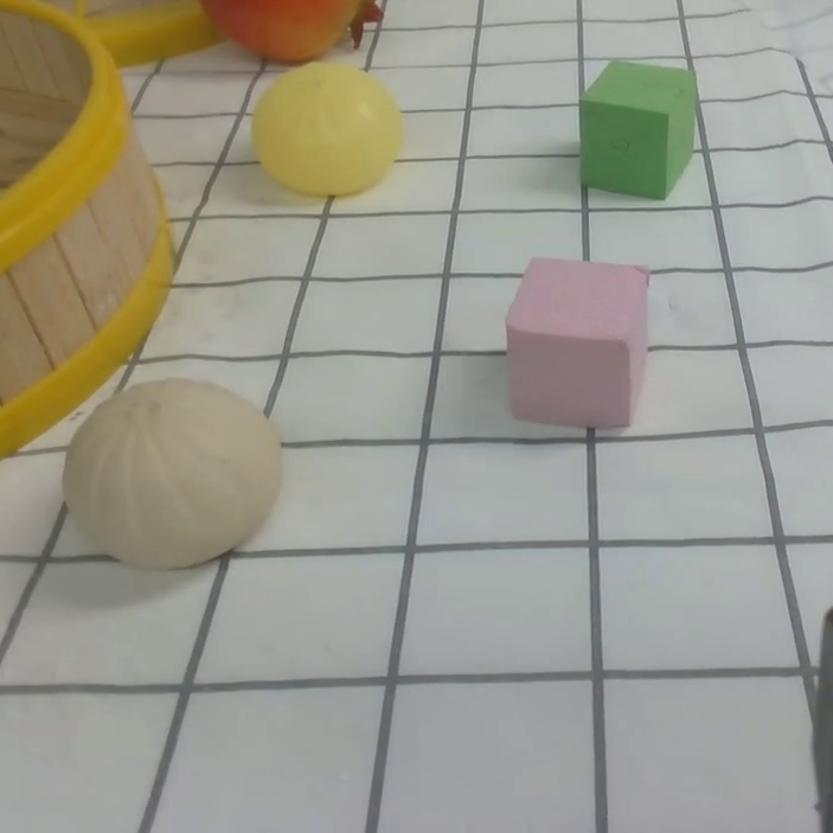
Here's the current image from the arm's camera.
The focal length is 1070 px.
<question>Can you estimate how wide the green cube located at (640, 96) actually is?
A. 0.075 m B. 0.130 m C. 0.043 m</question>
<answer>C. 0.043 m</answer>
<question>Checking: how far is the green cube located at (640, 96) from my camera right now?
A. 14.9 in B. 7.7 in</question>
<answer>A. 14.9 in</answer>
